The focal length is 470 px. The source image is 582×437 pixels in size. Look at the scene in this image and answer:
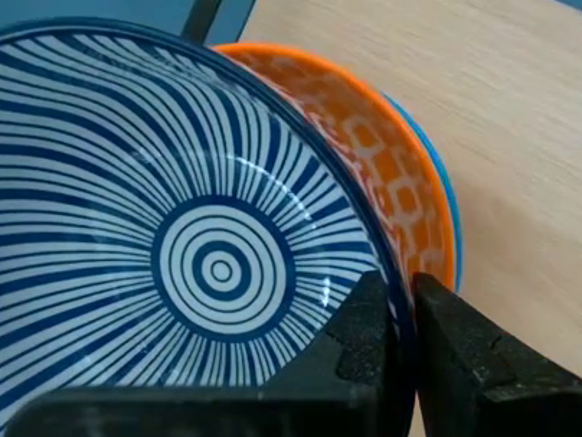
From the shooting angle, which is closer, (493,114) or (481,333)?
(481,333)

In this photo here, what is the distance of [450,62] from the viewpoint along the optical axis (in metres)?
0.19

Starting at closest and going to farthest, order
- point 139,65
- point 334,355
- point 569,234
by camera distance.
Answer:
1. point 334,355
2. point 139,65
3. point 569,234

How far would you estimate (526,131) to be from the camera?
0.18 m

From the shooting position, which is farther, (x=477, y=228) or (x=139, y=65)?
(x=477, y=228)

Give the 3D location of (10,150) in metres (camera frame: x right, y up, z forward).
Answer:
(-0.073, 0.018, 0.132)

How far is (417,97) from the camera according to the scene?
0.644 ft

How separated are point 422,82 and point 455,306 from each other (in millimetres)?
138

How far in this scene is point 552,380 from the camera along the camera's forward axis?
0.186ft

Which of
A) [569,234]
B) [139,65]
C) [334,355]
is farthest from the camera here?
[569,234]

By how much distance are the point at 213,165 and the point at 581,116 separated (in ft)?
0.47

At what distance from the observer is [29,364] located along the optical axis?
0.15 meters

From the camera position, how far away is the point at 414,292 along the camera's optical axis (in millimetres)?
94

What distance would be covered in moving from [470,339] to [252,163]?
75 millimetres

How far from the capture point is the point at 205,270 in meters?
0.14

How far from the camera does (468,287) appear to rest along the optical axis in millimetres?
194

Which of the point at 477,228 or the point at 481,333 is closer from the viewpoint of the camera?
the point at 481,333

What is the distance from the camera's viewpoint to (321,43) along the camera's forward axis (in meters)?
0.21

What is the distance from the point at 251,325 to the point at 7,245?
0.07 m

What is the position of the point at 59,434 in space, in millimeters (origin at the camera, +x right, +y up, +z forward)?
(-17, -16, 37)

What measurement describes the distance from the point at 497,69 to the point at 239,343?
0.15 metres

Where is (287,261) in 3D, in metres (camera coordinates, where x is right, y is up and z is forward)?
(-0.001, -0.012, 0.133)
